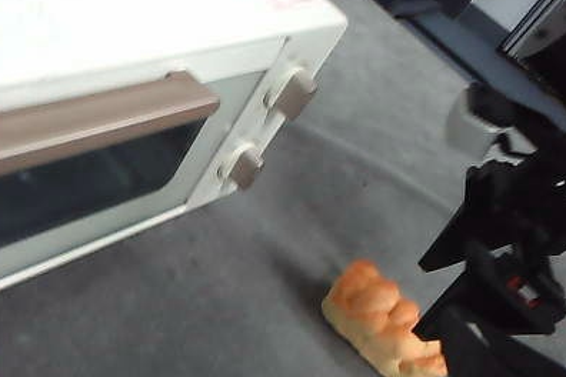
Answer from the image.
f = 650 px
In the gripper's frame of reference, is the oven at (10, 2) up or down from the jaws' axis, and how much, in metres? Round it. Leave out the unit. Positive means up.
0.04
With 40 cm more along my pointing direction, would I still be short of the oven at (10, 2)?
No.
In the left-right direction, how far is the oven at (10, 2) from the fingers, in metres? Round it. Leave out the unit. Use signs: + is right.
-0.09
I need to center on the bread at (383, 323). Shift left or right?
right
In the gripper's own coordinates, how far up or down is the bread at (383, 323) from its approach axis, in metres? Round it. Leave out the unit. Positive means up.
-0.20
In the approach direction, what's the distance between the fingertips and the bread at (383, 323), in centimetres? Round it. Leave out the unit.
31
